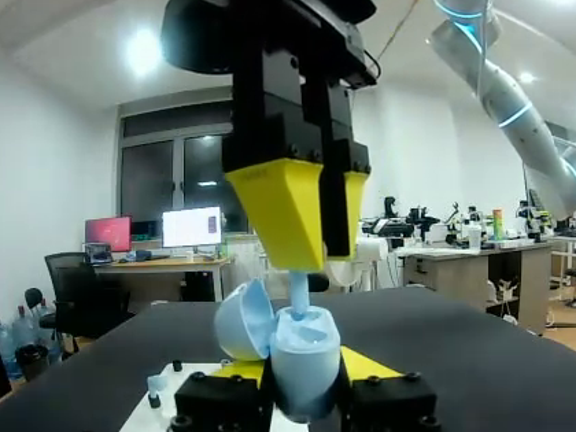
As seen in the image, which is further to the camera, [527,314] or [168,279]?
[168,279]

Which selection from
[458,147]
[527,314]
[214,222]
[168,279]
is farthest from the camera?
[458,147]

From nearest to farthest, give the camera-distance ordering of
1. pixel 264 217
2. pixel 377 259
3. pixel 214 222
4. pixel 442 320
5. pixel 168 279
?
pixel 264 217, pixel 442 320, pixel 377 259, pixel 168 279, pixel 214 222

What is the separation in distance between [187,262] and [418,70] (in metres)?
2.740

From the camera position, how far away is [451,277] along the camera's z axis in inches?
54.34

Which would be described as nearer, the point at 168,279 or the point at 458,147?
the point at 168,279

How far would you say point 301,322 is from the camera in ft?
0.318

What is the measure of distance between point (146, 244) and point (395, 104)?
9.200ft

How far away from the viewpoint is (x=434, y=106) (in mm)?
2669

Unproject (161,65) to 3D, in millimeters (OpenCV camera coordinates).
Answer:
(-1189, -1425, 2247)

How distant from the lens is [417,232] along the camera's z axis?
179.3cm

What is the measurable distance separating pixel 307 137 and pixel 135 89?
127.92 inches

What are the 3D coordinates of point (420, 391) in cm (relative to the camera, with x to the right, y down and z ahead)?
(3.7, 4.9, 6.4)

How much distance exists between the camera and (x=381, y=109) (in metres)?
2.724

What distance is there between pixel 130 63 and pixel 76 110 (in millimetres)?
907

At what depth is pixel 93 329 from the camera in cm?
135.2

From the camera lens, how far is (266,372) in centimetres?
9.1

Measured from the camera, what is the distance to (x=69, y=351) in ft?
4.734

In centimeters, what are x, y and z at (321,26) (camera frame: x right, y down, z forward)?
(1.2, -7.3, 9.3)

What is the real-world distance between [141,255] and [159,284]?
298 millimetres

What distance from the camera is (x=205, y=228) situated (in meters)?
2.423

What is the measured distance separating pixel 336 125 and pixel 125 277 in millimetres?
2573

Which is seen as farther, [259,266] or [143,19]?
[259,266]
